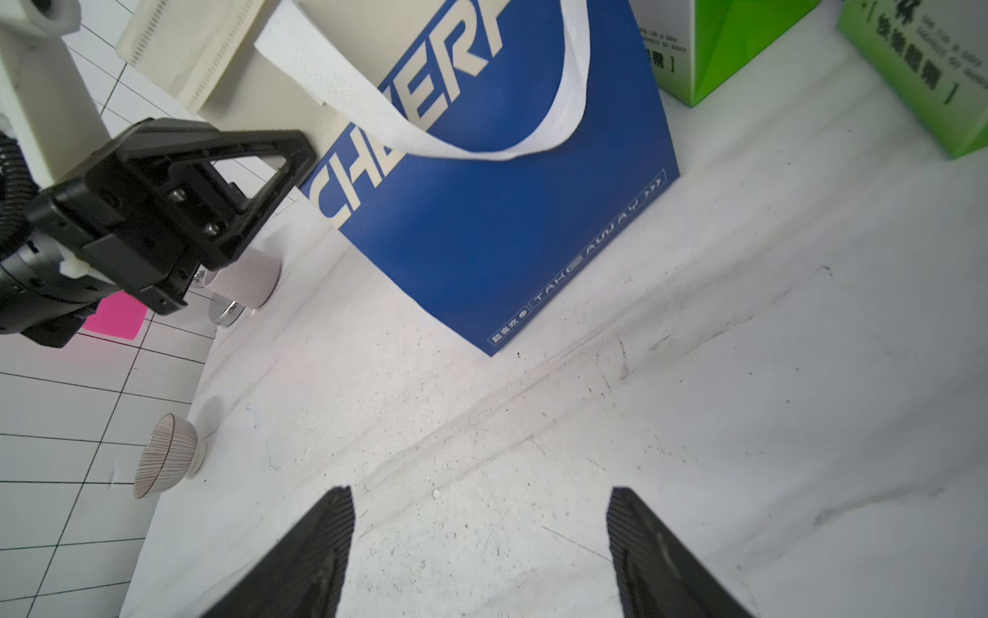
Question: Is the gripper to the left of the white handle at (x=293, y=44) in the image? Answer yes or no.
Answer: No

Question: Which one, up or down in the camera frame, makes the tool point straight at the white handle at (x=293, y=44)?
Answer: Up

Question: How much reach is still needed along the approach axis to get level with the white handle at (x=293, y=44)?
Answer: 118 mm

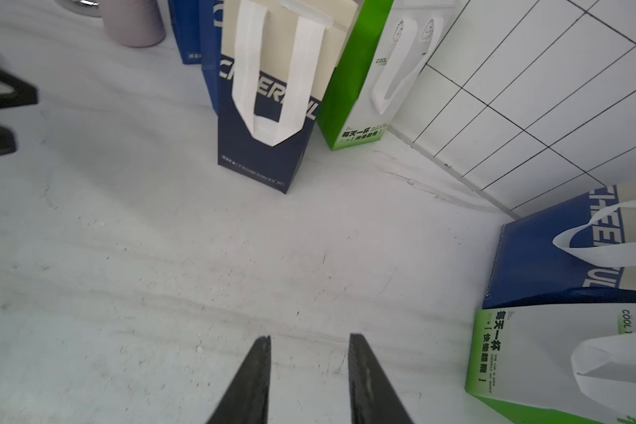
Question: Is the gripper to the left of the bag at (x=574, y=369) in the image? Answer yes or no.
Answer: Yes

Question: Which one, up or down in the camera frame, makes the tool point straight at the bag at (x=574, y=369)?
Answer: Down

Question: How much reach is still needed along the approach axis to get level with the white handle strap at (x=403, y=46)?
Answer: 330 mm

